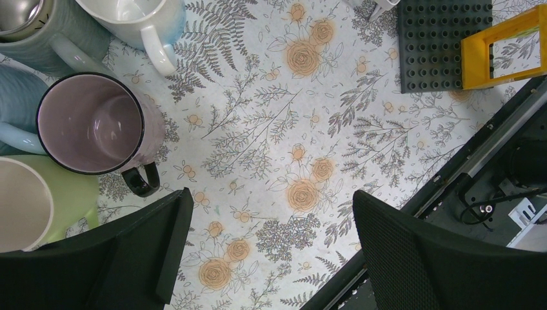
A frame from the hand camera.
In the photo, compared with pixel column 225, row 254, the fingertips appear higher.
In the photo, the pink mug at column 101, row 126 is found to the left of the gripper.
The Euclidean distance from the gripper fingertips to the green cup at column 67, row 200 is 20.8 centimetres.
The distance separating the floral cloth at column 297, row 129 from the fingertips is 20.9 centimetres.
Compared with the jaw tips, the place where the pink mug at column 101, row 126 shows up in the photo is higher.
